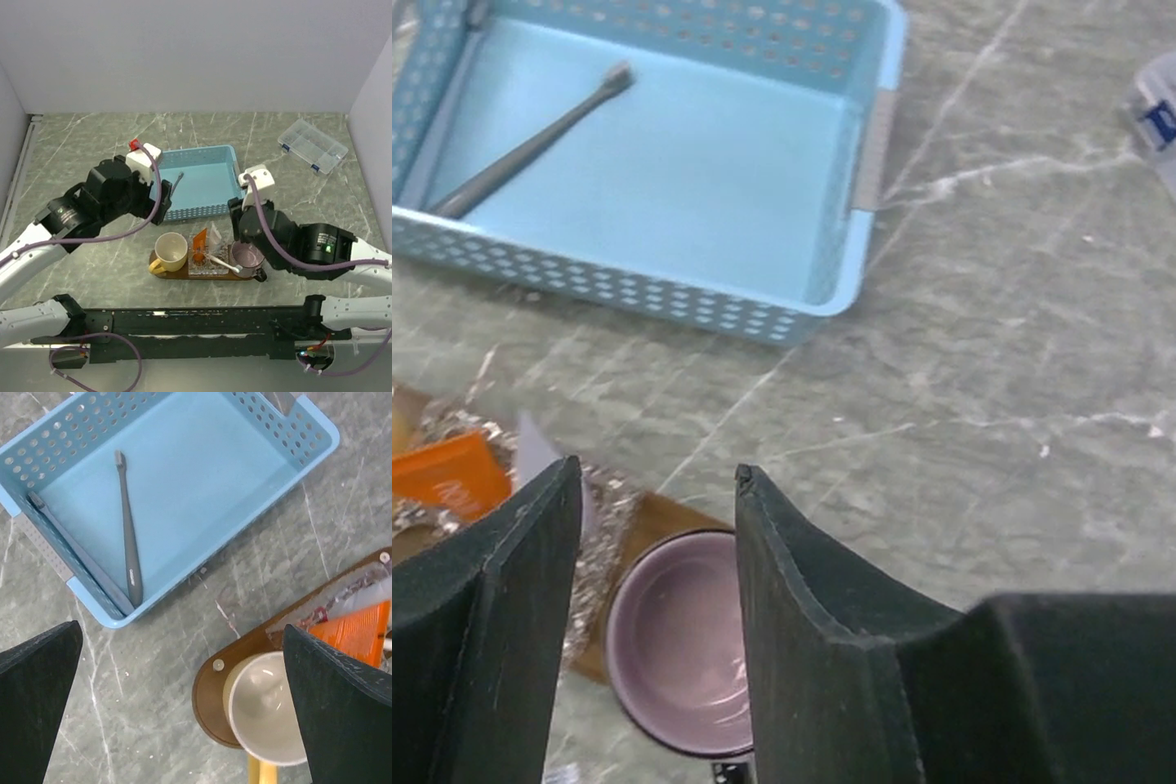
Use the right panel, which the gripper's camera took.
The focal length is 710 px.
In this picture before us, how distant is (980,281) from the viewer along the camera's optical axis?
485 millimetres

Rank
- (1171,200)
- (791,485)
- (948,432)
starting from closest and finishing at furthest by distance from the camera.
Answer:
(791,485)
(948,432)
(1171,200)

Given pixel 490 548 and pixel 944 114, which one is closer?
pixel 490 548

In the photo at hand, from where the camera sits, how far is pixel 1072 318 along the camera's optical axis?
489mm

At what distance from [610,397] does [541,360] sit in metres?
0.048

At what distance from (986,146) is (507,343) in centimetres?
35.2

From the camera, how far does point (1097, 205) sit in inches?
20.34

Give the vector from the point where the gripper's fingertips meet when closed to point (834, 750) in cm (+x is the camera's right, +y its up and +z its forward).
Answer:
(3.2, -1.2, -8.7)

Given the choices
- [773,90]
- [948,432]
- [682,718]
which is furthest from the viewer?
[773,90]

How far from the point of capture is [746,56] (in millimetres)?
473

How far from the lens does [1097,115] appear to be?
53.7cm

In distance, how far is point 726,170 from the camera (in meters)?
0.469

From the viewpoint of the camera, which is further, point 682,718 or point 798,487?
point 798,487

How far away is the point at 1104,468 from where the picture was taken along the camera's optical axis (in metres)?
0.466

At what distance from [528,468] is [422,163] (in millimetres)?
302

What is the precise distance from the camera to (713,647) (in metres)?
0.363

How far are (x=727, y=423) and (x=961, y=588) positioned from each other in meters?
0.165

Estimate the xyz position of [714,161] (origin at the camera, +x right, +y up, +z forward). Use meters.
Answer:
(-0.047, 0.154, 0.469)

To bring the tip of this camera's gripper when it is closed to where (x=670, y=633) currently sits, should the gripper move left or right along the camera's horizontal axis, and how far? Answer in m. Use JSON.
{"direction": "left", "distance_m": 0.031}

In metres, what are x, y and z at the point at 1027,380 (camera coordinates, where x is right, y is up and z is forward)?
(0.151, 0.008, 0.472)

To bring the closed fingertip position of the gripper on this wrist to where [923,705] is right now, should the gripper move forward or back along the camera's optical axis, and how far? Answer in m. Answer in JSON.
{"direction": "back", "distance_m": 0.105}

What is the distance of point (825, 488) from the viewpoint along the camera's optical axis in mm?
429

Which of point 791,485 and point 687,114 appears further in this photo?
point 687,114

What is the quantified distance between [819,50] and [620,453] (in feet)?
0.941

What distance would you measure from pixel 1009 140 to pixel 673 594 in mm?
385

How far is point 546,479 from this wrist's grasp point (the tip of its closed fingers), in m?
0.027

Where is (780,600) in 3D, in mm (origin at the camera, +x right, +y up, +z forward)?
(-1, -24, 83)
